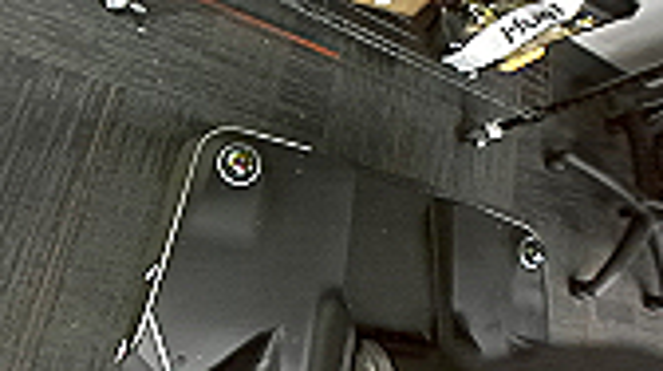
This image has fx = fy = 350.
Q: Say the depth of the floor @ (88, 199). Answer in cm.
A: 61.0 cm
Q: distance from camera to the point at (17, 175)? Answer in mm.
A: 574 mm
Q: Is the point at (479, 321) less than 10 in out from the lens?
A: No
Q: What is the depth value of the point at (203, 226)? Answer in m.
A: 0.425 m
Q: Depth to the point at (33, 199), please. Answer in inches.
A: 22.8 in
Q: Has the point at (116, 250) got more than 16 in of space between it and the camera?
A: Yes
